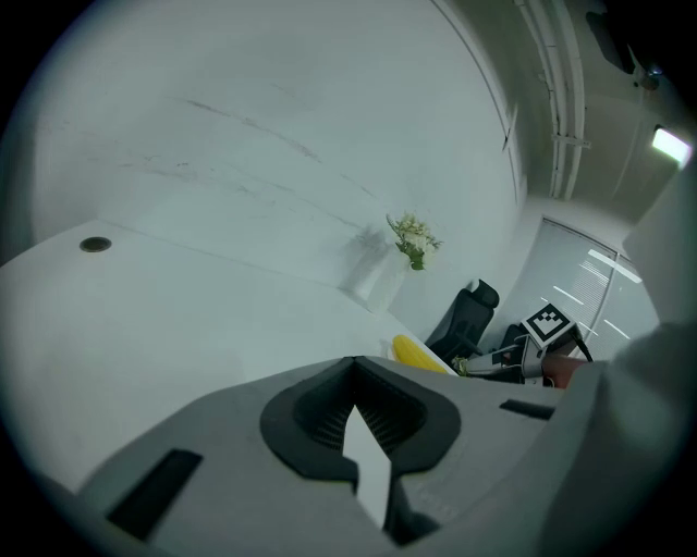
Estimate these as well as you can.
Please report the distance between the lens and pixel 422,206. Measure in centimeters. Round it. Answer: I'd say 61 centimeters.
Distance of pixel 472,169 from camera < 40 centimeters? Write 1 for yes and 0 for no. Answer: 0
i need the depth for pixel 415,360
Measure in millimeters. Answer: 298 millimeters.
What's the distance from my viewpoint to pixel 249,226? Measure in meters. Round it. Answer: Estimated at 0.36 meters.
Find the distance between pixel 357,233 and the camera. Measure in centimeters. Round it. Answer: I'd estimate 53 centimeters.
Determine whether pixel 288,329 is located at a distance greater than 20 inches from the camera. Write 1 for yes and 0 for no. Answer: 0
